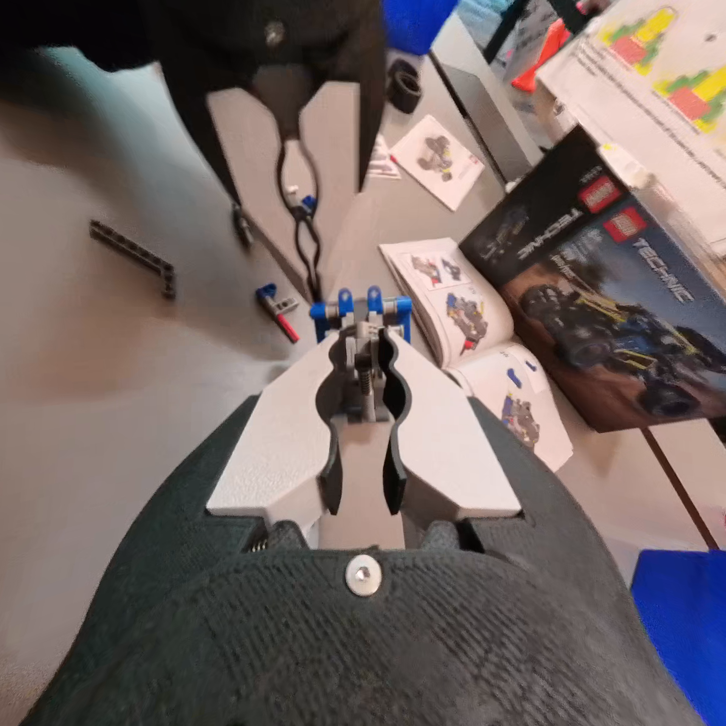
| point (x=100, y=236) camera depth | 20 cm |
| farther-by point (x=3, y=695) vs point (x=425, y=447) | 5 cm |
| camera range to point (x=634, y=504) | 32 cm |
